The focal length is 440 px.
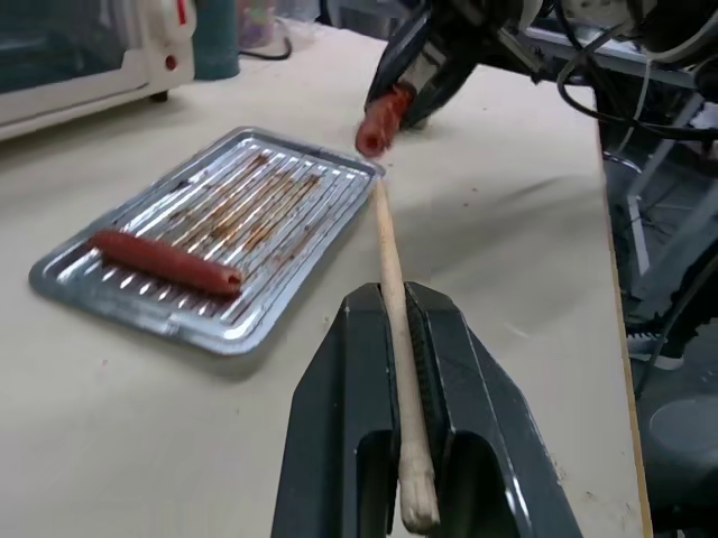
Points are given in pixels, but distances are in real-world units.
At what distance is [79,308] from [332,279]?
5.21 inches

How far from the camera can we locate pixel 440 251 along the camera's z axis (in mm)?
299

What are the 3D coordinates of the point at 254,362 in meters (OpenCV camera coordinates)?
(-0.048, 0.043, 0.209)

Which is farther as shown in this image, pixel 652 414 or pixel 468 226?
pixel 652 414

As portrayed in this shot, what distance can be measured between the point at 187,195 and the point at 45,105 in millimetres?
121

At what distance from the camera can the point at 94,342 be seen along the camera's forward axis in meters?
0.206

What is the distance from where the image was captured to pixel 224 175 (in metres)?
0.336

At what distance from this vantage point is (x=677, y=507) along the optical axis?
1.097 feet

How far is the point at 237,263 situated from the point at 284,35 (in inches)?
19.66

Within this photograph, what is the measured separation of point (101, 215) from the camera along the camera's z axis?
0.268m

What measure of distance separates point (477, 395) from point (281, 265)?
0.209 meters

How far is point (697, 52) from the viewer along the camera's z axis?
0.282 metres

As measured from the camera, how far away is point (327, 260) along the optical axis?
27.6cm

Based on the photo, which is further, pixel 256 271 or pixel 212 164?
pixel 212 164

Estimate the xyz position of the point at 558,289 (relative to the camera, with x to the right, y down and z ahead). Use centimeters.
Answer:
(13.0, 1.2, 28.5)

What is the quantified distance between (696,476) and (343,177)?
1.171 feet

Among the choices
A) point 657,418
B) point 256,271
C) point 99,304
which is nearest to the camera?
point 99,304

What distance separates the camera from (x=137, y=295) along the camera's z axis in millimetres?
226

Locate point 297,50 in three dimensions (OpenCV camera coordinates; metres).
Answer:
(-0.084, -0.316, 0.628)

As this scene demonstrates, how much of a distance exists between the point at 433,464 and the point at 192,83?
0.516 meters

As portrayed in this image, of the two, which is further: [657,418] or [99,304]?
[657,418]

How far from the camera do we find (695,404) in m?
0.380

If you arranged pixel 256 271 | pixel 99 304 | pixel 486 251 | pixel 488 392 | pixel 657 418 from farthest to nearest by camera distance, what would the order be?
pixel 657 418 > pixel 486 251 > pixel 256 271 > pixel 99 304 > pixel 488 392
